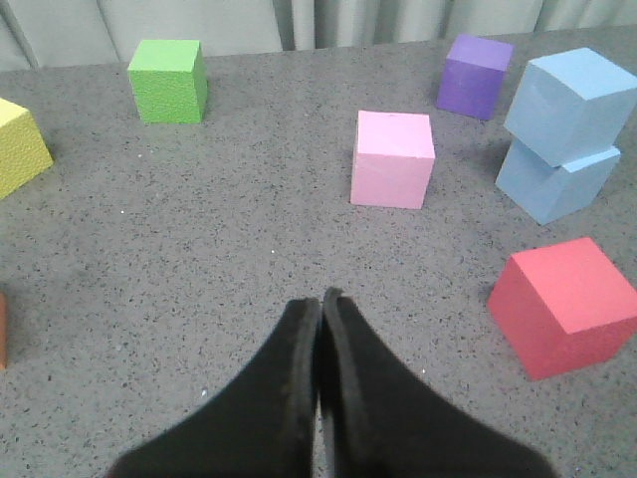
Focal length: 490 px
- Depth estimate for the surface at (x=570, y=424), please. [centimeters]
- roughly 30.3 cm
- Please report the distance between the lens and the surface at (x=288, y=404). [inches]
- roughly 2.8 in
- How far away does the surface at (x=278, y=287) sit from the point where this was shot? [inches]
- roughly 14.5 in
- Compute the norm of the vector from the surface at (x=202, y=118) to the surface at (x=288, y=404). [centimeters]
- roughly 47.4 cm
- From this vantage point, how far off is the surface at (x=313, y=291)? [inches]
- roughly 14.4 in
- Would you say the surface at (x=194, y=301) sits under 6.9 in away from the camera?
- no
